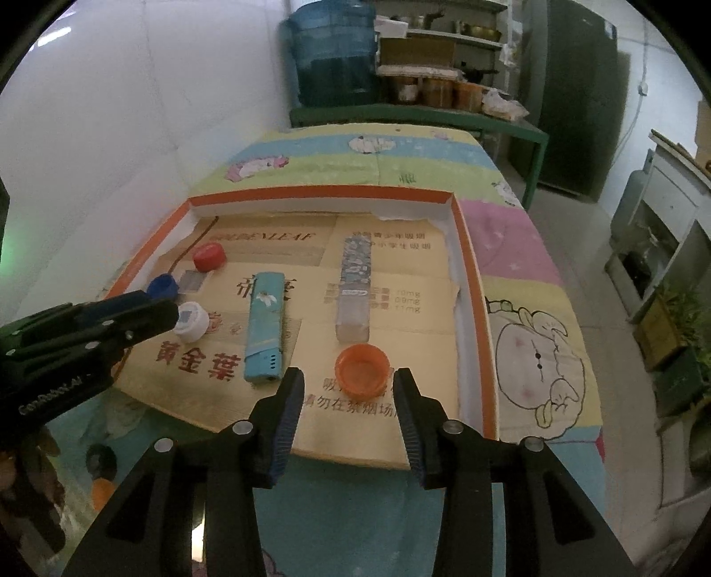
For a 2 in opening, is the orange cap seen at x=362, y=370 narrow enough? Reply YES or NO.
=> YES
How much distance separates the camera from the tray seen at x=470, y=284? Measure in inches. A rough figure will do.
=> 7 in
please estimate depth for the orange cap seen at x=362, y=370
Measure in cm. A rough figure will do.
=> 15 cm
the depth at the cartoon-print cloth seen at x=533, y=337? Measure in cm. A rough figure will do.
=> 16 cm
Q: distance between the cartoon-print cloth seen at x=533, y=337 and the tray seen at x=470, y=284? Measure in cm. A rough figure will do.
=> 6 cm
